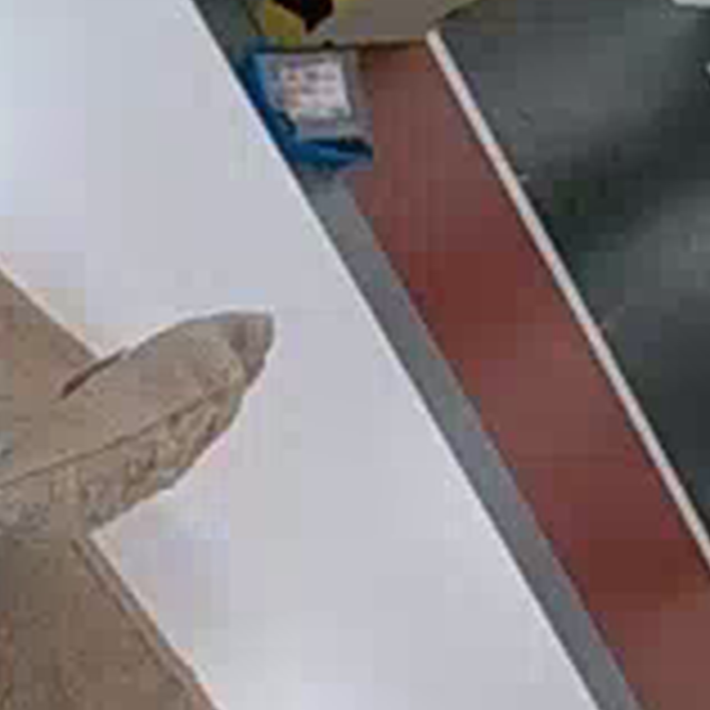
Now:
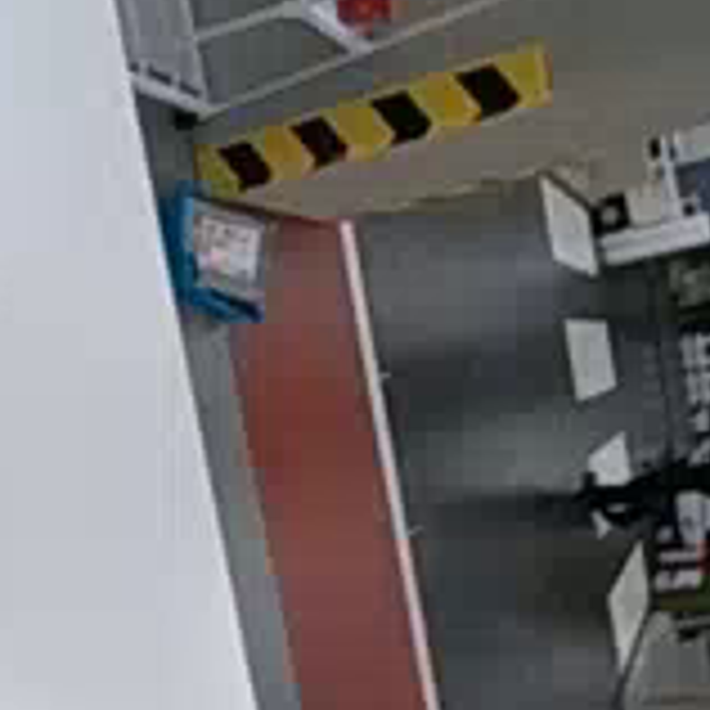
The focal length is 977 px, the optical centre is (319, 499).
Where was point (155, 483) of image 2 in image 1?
[224, 171]
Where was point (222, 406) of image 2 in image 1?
[365, 257]
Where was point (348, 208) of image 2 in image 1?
[427, 14]
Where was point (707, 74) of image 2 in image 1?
out of view
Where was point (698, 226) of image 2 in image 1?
out of view
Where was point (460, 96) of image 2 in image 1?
out of view
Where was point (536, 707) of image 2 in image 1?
out of view
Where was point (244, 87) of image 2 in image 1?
out of view
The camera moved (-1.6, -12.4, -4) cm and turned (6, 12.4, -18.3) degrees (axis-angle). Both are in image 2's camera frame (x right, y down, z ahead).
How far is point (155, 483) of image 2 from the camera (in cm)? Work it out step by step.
In image 1: (224, 171)
Lens distortion: small
Without the rotation = (224, 171) rotated by (-6, -12.4, 18.3) degrees = (107, 224)
Parallax in y = 224 - 483 = -259 px
Pixels from centre = 224 - 499 = -275 px
Depth = (focal length * move down - pixels from centre * move ahead) / parallax = (977 * (-12.4) - (-275) * (-4)) / (-259) = (-12114.8 - 1100) / (-259) = -13214.8 / (-259) = 51.0 cm
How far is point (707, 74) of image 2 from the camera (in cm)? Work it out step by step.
In image 1: out of view, so can't triangulate
Depth ≈ 200.9 cm
